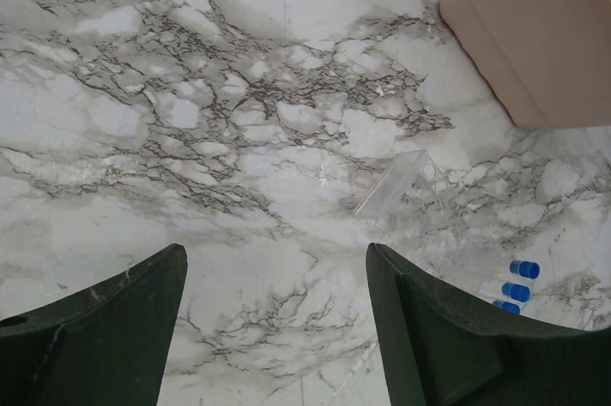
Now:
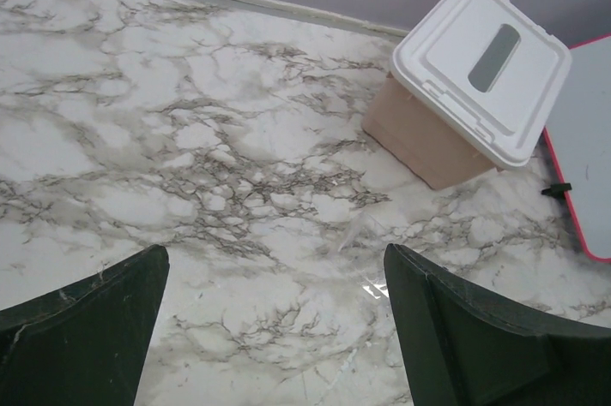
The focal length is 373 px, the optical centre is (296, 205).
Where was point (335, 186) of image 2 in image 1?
[380, 97]
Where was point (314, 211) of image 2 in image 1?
[343, 139]
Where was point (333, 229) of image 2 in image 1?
[368, 169]
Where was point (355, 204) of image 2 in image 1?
[405, 130]
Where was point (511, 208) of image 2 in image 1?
[593, 149]
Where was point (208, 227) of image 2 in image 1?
[166, 159]
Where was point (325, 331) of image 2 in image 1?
[338, 322]
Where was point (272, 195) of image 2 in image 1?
[280, 106]
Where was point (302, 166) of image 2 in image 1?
[333, 57]
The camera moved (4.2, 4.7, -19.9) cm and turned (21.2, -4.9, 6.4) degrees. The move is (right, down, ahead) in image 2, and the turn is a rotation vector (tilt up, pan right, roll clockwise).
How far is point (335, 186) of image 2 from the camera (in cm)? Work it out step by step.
Match in image 1: (380, 97)
Lens distortion: small
Without the rotation = (380, 97) rotated by (-21.2, 4.9, -6.4) degrees = (406, 227)
Shift in x = 406 - 335 = 71 px
Pixels from centre = 406 - 296 = 110 px
Depth = (focal length × move right - pixels from centre × move ahead) / shift = (373 × 4.2 - 110 × (-19.9)) / 71 = (1566.6 - (-2189)) / 71 = 3755.6 / 71 = 52.9 cm
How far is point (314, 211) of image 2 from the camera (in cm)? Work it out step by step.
Match in image 1: (343, 139)
Lens distortion: small
Without the rotation = (343, 139) rotated by (-21.2, 4.9, -6.4) degrees = (376, 272)
Shift in x = 376 - 314 = 62 px
Pixels from centre = 376 - 296 = 80 px
Depth = (focal length × move right - pixels from centre × move ahead) / shift = (373 × 4.2 - 80 × (-19.9)) / 62 = (1566.6 - (-1592)) / 62 = 3158.6 / 62 = 50.9 cm
